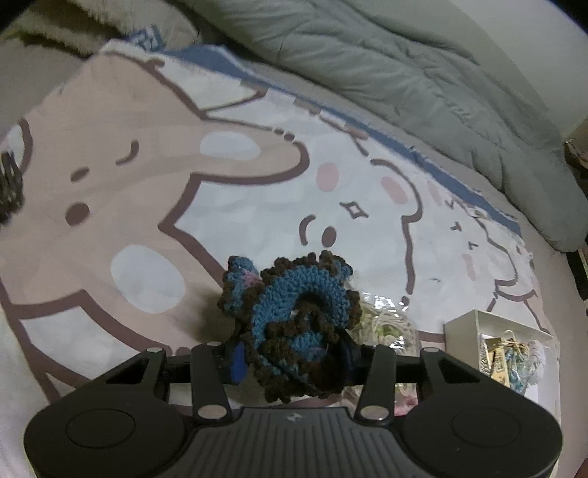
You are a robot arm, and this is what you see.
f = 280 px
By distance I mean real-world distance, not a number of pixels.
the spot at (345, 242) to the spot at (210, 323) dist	15 centimetres.
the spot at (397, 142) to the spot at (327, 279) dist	43 centimetres.
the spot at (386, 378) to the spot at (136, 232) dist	21 centimetres.
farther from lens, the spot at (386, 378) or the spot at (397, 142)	The spot at (397, 142).
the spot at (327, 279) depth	13 centimetres.
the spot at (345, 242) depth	27 centimetres.
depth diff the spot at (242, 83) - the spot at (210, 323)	12 centimetres.
